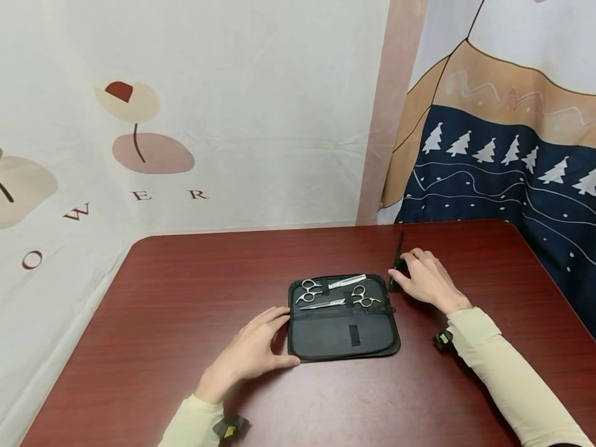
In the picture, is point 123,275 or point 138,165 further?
point 123,275

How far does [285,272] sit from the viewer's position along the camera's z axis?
0.69 m

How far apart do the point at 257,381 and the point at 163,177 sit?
48.8cm

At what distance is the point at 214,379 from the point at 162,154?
45.7 cm

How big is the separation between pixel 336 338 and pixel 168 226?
0.52 m

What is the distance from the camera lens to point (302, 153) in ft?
1.92

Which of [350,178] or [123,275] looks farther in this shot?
[123,275]

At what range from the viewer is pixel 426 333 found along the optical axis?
1.803 feet

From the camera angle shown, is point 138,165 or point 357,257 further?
point 357,257

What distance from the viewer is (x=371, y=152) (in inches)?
22.89

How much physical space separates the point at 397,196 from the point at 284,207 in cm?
27.6

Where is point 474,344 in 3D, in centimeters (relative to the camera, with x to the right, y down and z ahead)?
(27.9, 21.4, 43.3)

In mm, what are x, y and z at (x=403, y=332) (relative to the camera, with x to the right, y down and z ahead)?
(207, 238, 554)

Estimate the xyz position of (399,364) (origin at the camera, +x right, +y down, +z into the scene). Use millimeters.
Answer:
(186, 286, 518)

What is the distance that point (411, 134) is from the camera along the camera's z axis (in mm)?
550

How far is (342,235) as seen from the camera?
2.540 ft

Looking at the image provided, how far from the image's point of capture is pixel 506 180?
0.63 m

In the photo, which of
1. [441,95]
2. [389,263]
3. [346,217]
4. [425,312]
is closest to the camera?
[441,95]

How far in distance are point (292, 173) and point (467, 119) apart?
0.37 meters

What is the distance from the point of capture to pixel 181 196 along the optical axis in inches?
27.71

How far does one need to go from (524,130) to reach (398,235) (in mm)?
372

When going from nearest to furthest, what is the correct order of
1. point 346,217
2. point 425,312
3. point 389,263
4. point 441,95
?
point 441,95 < point 425,312 < point 389,263 < point 346,217

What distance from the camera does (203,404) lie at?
433mm
